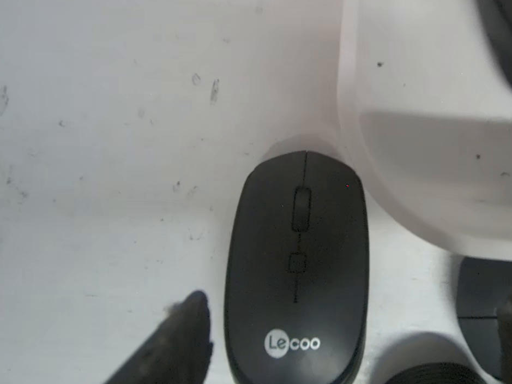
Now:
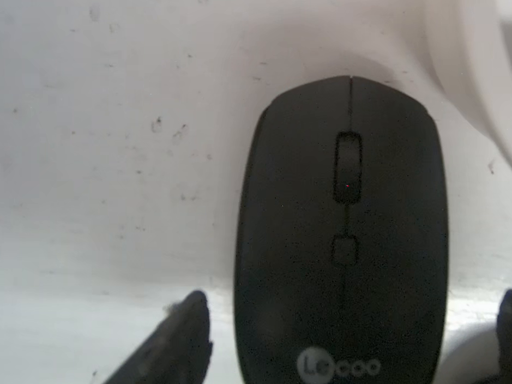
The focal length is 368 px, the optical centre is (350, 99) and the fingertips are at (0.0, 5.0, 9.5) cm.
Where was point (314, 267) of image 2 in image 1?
[277, 275]
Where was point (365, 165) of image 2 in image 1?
[312, 207]
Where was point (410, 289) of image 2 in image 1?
[341, 289]
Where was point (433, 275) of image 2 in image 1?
[356, 280]
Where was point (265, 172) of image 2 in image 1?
[247, 214]
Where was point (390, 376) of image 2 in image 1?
[326, 349]
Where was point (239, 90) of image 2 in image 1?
[233, 162]
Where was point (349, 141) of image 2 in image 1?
[303, 192]
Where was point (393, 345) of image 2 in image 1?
[329, 328]
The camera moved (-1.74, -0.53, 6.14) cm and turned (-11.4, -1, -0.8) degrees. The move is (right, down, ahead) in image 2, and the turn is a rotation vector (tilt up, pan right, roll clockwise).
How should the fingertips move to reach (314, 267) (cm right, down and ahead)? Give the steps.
Match in image 1: (277, 275)
Lens distortion: small
Without the rotation = (277, 275) rotated by (11.4, 1, 0.8) degrees = (287, 191)
Parallax in y = 191 − 267 = -76 px
Pixels from centre = 191 − 99 = 92 px
Depth = (focal length × move down − pixels from centre × move ahead) / parallax = (368 × (-0.53) − 92 × 6.14) / (-76) = (-195.04 − 564.88) / (-76) = -759.92 / (-76) = 10.0 cm
Right of the camera ≈ -1.0 cm
Down from the camera ≈ 4.3 cm
From the fingertips = (right, down, depth) − fingertips = (-1.0, 4.3, 10.0) − (0.0, 5.0, 9.5) = (-1.0, -0.7, 0.5) cm
Would closing now pinch that exact spot? maybe
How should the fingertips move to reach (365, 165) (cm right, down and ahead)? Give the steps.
Match in image 1: (312, 207)
Lens distortion: small
Without the rotation = (312, 207) rotated by (11.4, 1, 0.8) degrees = (319, 130)
Parallax in x = 319 − 365 = -46 px
Pixels from centre = 319 − 350 = -31 px
Depth = (focal length × move right − pixels from centre × move ahead) / parallax = (368 × (-1.74) − (-31) × 6.14) / (-46) = (-640.32 − (-190.34)) / (-46) = -449.98 / (-46) = 9.8 cm
Right of the camera ≈ 0.4 cm
Down from the camera ≈ 1.6 cm
From the fingertips = (right, down, depth) − fingertips = (0.4, 1.6, 9.8) − (0.0, 5.0, 9.5) = (0.4, -3.4, 0.3) cm
Would closing now pinch that exact spot? no
